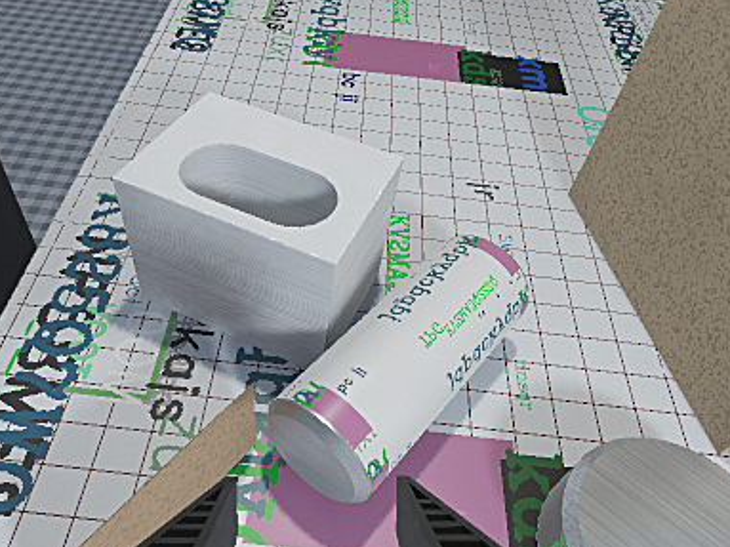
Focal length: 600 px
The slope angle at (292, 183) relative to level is 90 degrees.
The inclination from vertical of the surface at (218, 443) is 0 degrees.
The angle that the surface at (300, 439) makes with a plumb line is 0 degrees.
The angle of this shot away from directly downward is 44 degrees.
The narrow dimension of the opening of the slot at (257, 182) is 4 cm.
